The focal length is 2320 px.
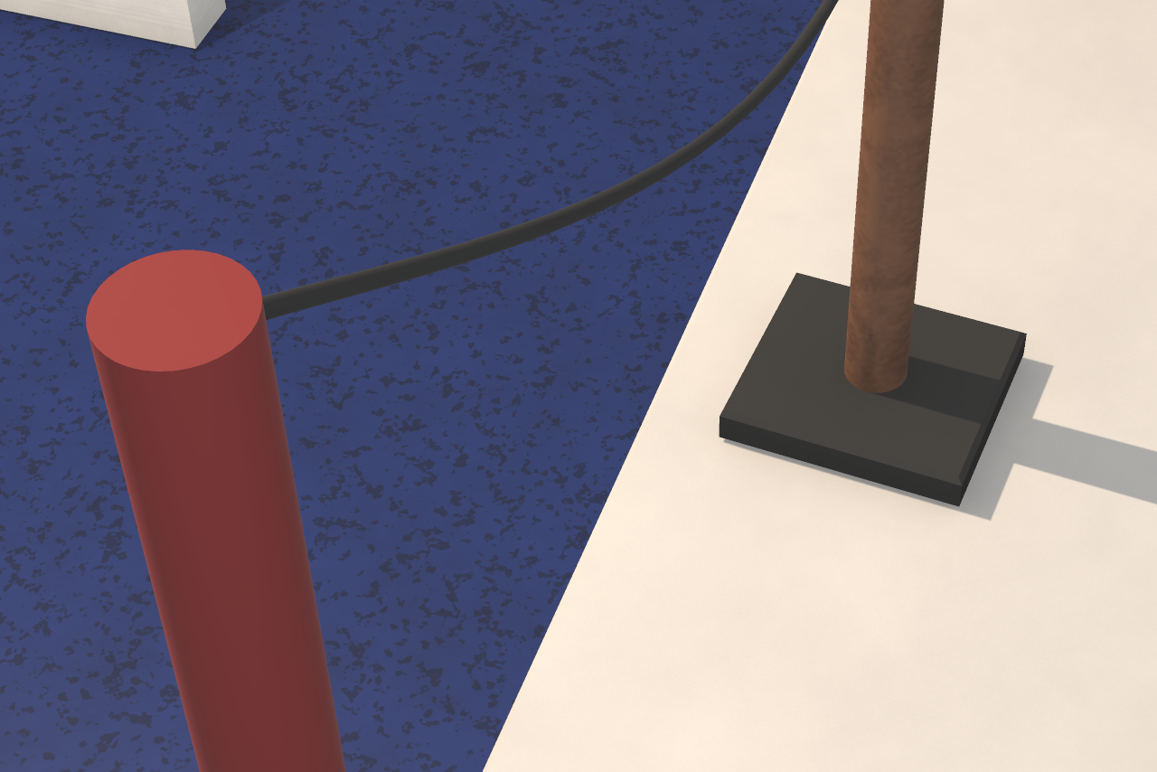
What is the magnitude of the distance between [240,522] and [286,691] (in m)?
0.044

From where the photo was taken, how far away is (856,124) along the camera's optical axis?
97.2 centimetres

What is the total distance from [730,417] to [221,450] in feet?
1.675

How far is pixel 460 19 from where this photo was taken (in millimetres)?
2130

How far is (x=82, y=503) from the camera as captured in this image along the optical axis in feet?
5.665

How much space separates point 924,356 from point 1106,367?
2.83 inches

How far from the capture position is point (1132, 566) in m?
0.801

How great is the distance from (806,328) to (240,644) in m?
0.520

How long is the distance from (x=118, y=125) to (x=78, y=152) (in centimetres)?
4.7

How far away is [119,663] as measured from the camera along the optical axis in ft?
5.316

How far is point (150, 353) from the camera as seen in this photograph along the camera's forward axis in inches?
12.90

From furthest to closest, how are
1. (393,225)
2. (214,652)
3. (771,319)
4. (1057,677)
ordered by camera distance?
(393,225) → (771,319) → (1057,677) → (214,652)

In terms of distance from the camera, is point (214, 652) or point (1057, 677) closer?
point (214, 652)

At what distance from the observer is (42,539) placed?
1.703m

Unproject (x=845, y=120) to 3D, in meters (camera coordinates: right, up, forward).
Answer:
(0.112, 0.112, 0.974)

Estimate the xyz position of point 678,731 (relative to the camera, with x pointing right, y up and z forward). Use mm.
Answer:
(33, -113, 758)

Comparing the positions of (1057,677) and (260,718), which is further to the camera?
(1057,677)

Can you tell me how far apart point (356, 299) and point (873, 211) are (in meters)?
1.125

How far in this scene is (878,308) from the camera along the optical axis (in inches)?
31.97

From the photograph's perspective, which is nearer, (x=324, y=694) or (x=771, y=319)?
(x=324, y=694)

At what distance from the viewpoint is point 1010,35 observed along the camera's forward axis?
1.011 m

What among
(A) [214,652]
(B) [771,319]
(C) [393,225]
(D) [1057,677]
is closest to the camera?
(A) [214,652]

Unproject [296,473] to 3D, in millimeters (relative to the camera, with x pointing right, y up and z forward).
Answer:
(-211, -66, 1741)
